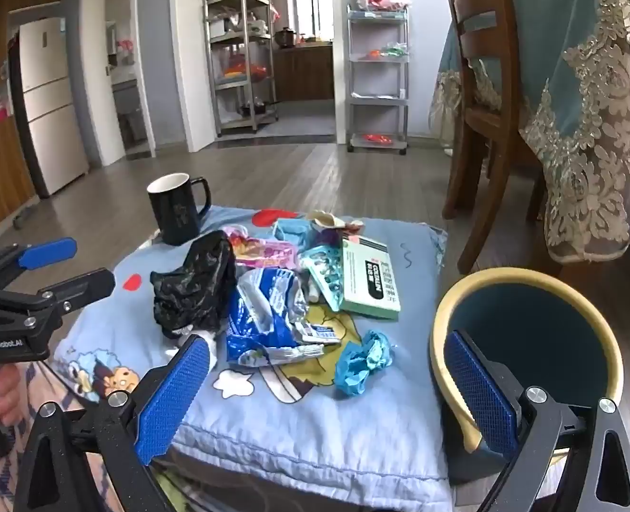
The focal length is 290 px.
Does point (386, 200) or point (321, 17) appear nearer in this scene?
point (386, 200)

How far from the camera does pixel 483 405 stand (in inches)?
2.87

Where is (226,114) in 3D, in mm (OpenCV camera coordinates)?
(-812, -1274, 2360)

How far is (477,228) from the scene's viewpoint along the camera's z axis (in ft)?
2.150

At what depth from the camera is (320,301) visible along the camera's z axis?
36.6 cm

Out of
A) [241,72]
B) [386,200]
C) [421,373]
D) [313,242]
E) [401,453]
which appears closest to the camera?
[401,453]

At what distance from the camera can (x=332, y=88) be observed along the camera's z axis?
313.6 centimetres

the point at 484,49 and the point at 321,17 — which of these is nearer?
the point at 484,49

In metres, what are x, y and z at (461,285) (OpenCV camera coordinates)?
(0.178, 0.036, 0.325)

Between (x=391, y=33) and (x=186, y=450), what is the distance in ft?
6.079

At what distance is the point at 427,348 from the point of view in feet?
0.951

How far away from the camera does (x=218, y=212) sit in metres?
0.556

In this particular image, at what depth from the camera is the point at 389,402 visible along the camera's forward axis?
9.77 inches

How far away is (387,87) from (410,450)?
5.748 ft

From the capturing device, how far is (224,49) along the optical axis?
2073mm

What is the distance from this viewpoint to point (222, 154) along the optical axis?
6.092 ft

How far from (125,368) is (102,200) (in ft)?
5.647

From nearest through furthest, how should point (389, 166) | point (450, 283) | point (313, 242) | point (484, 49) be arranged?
1. point (313, 242)
2. point (484, 49)
3. point (450, 283)
4. point (389, 166)

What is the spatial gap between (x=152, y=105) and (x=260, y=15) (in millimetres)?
1376

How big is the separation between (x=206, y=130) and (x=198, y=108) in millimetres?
214

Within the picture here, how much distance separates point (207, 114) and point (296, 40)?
1947 mm

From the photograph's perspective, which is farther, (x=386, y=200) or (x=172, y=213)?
(x=386, y=200)

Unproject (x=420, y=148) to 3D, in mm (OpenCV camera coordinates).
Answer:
(642, -663, 1642)
